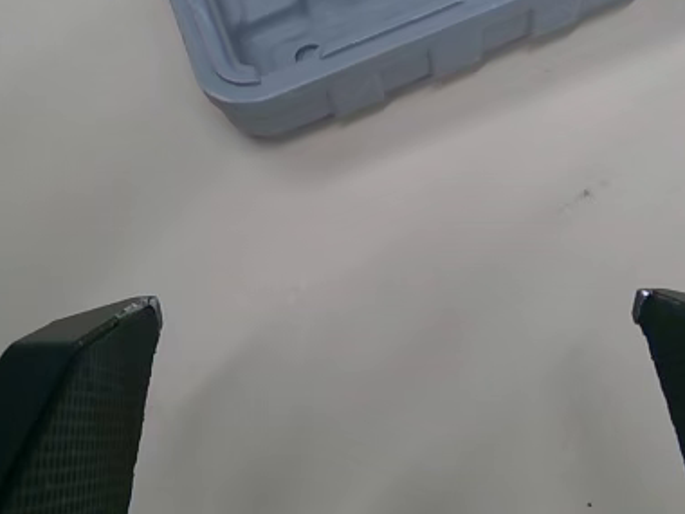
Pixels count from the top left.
In camera coordinates, pixel (x=651, y=45) has a depth of 169 millimetres.
Taking depth into account, pixel (x=543, y=145) and pixel (x=651, y=45) are 37 millimetres apart.
For pixel (x=229, y=109) versus pixel (x=565, y=462), the deeper object is pixel (x=229, y=109).
The depth of pixel (x=543, y=145) is 163 millimetres.
Pixel (x=489, y=422) and pixel (x=229, y=109) are 90 millimetres apart.
